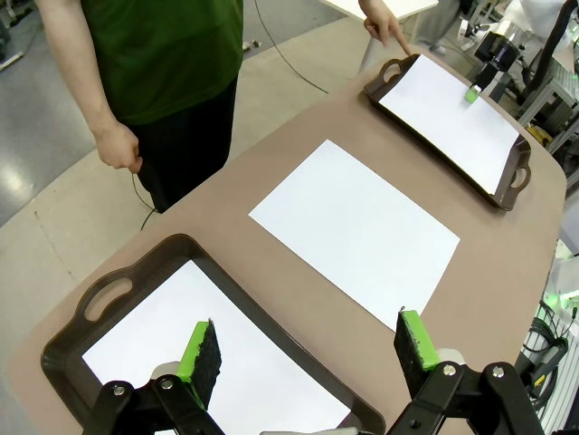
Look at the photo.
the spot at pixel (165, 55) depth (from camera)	47.1 centimetres
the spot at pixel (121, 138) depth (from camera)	50.6 centimetres
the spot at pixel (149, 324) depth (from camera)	38.6 centimetres
